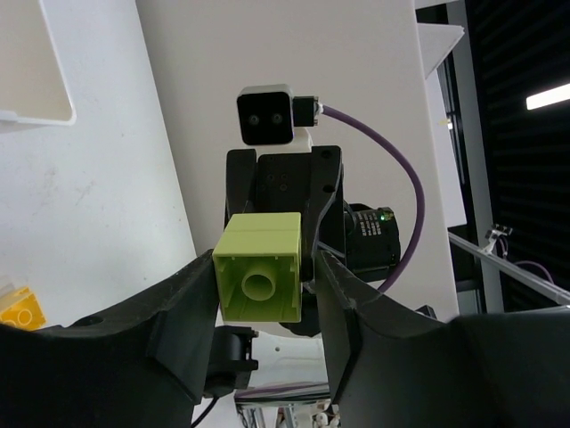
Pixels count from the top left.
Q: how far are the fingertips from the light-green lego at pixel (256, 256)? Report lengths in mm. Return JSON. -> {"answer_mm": 25}
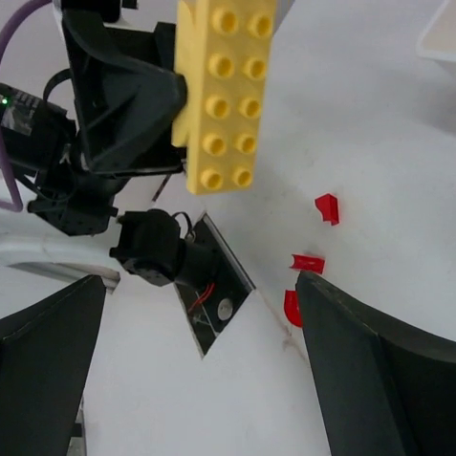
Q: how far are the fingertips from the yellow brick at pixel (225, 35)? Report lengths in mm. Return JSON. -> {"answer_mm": 96}
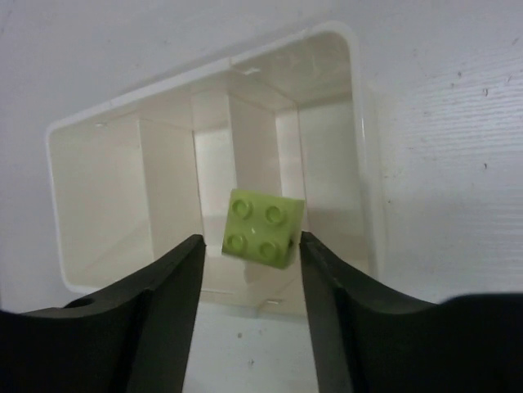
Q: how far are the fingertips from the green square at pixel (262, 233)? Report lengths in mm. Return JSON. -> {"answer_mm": 10}
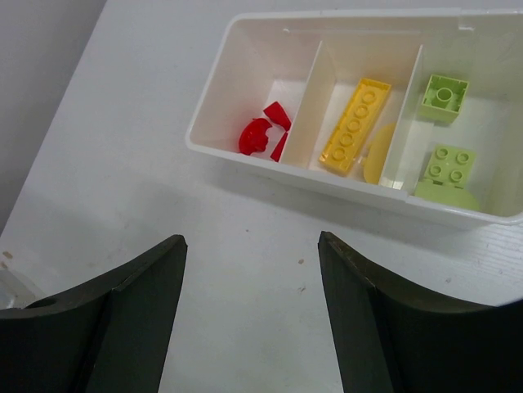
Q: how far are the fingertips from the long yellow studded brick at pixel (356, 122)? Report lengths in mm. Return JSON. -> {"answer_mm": 217}
